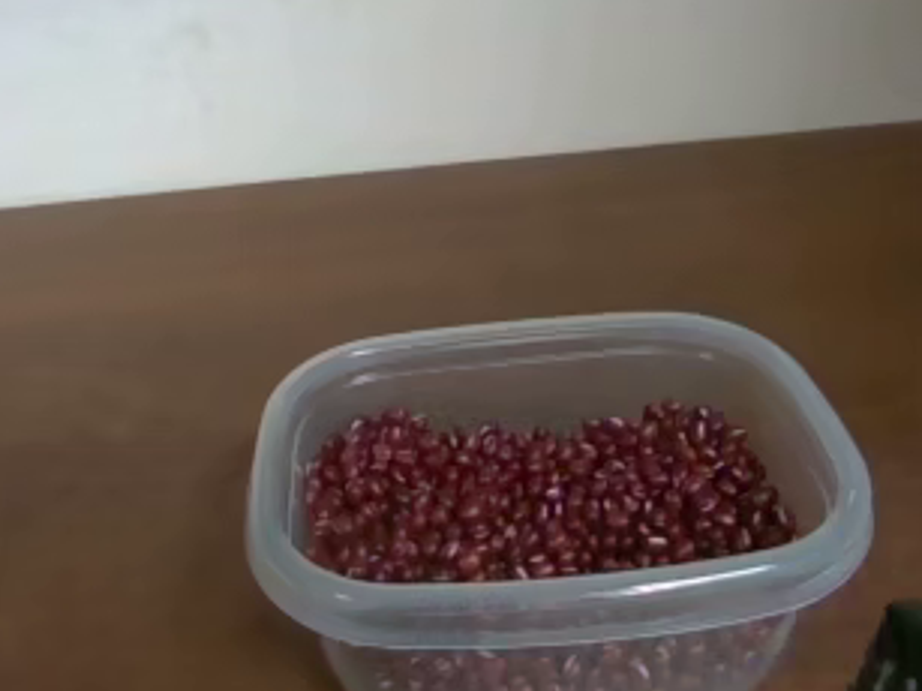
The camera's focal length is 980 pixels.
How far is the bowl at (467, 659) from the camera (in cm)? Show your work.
Real size ~ 15.6 cm
Edges: (247, 550), (870, 498)
Size in the image = sqrt((870 - 247)**2 + (550 - 498)**2) = 625 px
Distance from the camera = focal length * real size / size in the image = 980 * 15.6 / 625 = 24.5 cm
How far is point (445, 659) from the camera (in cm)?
24.7
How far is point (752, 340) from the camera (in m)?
0.299
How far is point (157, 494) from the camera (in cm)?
37.6
